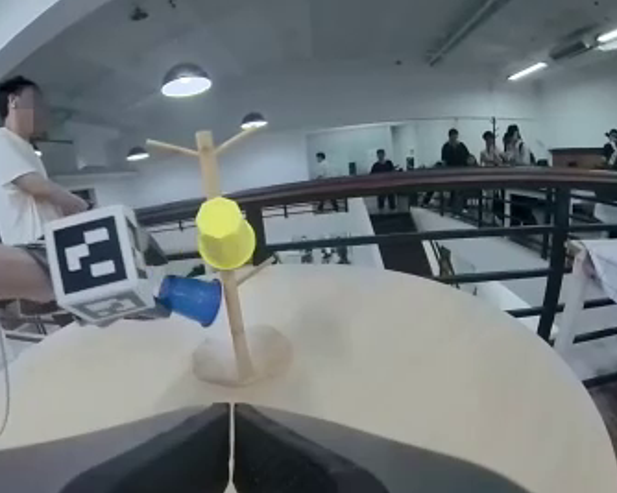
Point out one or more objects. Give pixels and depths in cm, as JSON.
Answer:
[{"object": "tree", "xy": [241, 344], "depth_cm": 40.5}]

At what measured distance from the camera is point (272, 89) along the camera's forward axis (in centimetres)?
506.5

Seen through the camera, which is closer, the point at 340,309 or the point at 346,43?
the point at 340,309

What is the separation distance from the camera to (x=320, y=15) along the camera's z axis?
3.51m

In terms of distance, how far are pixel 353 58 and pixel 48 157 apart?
5.72m

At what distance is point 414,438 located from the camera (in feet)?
0.86

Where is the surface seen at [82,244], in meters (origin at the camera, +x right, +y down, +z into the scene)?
(-0.161, -0.004, 0.159)

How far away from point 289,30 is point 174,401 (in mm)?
4886

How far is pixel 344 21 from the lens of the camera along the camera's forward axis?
3.75 metres

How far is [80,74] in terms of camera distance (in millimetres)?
2876

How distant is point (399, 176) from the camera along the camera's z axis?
3.309 ft

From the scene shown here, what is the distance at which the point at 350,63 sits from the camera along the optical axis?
4931 mm

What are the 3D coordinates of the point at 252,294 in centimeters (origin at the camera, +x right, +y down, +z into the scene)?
(-13.4, 11.7, 66.0)

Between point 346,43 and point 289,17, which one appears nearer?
point 289,17

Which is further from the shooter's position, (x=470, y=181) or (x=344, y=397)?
(x=470, y=181)

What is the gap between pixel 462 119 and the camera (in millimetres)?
5490

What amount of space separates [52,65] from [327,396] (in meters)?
4.70

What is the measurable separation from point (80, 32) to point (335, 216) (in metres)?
4.86
